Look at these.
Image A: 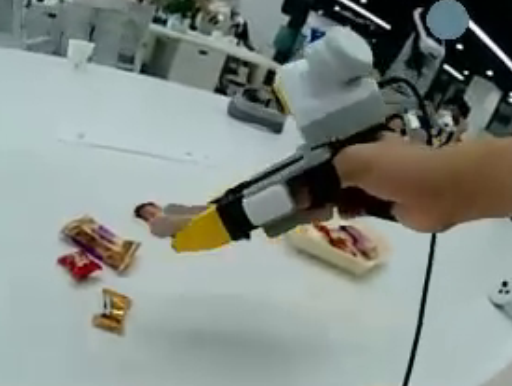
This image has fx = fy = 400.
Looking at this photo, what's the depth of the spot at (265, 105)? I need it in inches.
approximately 43.8 inches

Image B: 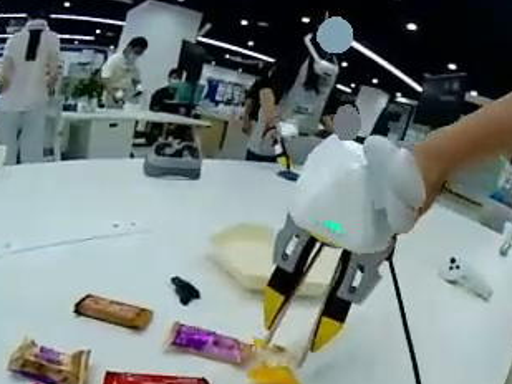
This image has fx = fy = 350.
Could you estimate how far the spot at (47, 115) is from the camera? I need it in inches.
approximately 88.1 inches

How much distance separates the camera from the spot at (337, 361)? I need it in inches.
approximately 13.3 inches

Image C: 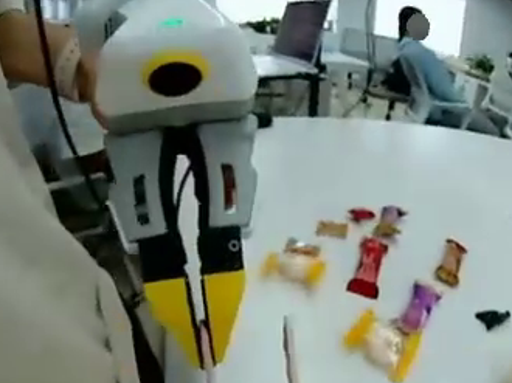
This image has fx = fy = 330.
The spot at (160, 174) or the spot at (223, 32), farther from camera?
the spot at (160, 174)

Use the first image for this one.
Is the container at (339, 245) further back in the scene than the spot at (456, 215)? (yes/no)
yes

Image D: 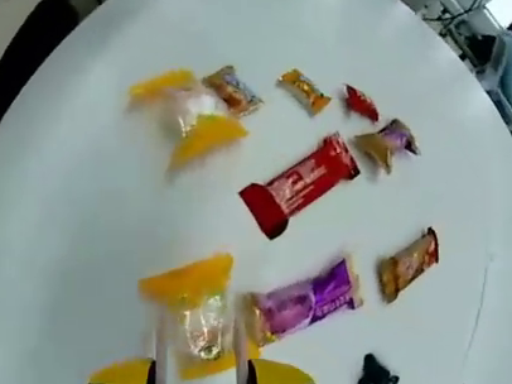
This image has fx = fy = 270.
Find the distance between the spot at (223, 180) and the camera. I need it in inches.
approximately 6.8 inches

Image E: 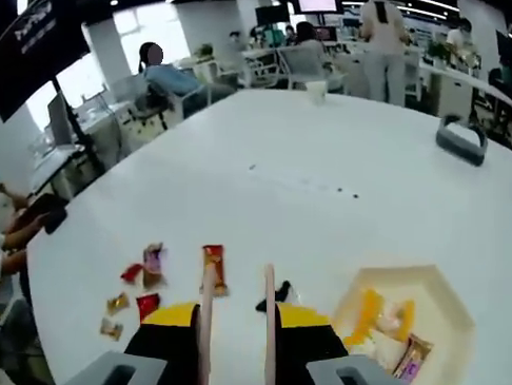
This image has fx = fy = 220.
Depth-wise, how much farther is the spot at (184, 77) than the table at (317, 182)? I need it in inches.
approximately 53.0 inches

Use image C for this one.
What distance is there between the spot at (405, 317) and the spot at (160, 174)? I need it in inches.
approximately 10.7 inches

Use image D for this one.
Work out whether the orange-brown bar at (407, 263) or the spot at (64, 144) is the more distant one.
the orange-brown bar at (407, 263)

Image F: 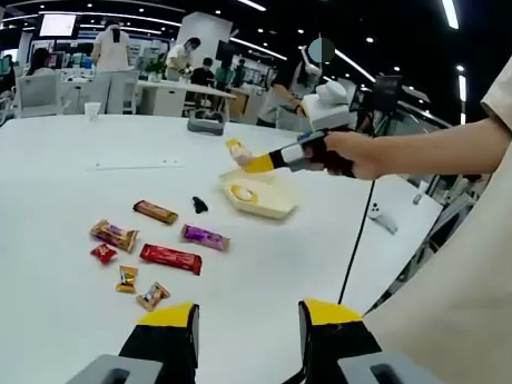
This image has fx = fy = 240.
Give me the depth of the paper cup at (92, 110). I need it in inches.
approximately 29.7 inches

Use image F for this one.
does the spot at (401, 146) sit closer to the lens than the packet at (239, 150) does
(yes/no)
yes

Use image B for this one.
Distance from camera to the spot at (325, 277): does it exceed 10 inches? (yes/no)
yes

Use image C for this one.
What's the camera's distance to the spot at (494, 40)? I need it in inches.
approximately 157.0 inches

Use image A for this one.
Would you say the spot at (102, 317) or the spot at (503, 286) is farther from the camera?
the spot at (503, 286)

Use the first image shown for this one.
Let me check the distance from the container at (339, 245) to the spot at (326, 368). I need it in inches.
approximately 9.8 inches

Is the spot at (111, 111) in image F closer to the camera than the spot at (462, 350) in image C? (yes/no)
no

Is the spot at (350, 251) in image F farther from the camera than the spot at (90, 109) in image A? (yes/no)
no

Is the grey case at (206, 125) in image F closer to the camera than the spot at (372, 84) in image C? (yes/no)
yes

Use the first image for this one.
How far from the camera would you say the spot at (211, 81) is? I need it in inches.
approximately 118.2 inches

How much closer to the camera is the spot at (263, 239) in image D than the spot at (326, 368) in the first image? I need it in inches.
7.5 inches

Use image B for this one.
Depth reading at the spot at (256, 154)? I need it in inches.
approximately 70.1 inches

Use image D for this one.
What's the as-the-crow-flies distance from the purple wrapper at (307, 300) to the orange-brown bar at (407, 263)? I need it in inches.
approximately 4.2 inches

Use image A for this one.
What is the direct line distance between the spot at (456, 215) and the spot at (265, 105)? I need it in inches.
approximately 35.5 inches

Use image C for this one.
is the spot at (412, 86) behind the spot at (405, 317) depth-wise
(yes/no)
yes

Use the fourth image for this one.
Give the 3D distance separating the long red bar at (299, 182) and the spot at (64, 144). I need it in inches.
approximately 6.3 inches

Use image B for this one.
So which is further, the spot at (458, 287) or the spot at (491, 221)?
the spot at (491, 221)

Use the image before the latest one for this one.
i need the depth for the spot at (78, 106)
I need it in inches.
approximately 119.8 inches

